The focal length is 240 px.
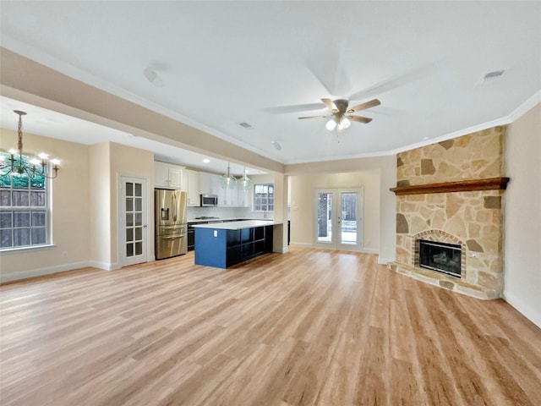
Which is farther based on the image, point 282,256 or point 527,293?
point 282,256

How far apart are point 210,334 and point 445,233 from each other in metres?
4.30

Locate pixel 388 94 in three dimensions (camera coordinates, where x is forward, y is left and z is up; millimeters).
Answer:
(2631, -1296, 1194)

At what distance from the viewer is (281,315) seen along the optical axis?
300 centimetres

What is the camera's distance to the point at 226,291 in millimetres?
3768

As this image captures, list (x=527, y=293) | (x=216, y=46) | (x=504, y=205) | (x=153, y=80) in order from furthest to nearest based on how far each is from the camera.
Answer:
(x=504, y=205) → (x=527, y=293) → (x=153, y=80) → (x=216, y=46)

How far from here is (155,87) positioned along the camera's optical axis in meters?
2.49

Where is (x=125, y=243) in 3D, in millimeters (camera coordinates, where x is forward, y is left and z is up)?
(5285, 3201, -887)

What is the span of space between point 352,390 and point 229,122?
3.38m

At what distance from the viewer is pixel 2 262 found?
4.15m

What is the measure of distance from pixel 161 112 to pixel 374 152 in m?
4.59

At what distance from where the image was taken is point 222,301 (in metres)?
3.38

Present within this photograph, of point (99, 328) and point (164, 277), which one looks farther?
point (164, 277)

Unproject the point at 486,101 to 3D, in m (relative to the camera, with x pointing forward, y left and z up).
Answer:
(2.84, -2.56, 1.21)

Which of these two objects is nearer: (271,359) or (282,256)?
(271,359)

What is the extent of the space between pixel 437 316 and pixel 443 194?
91.8 inches

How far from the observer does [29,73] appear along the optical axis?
6.39 ft

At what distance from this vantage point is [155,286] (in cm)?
399

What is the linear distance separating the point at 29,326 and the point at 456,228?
618cm

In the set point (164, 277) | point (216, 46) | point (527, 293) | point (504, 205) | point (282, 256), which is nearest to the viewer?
point (216, 46)

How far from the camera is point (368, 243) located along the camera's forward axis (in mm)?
7051

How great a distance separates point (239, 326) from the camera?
271 centimetres

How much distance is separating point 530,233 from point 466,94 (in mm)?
1934
